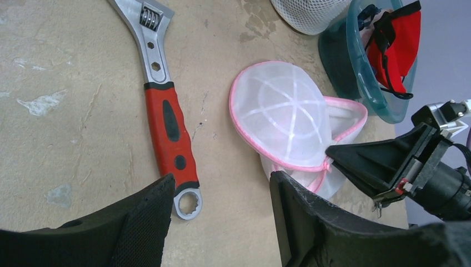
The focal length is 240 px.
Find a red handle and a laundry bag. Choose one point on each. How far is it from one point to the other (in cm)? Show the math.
Red handle: at (169, 133), depth: about 22.2 cm
Laundry bag: at (290, 120), depth: about 28.3 cm
Offset across the image: about 12.7 cm
Depth offset = 28.3 - 22.2 = 6.1 cm
Straight-line distance = sqrt(offset across the image^2 + depth offset^2) = sqrt(12.7^2 + 6.1^2) = 14.1 cm
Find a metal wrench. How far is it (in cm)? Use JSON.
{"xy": [146, 16], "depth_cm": 22.7}
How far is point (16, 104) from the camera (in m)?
0.17
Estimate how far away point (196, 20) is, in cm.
28.0
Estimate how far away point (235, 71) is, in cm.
30.9
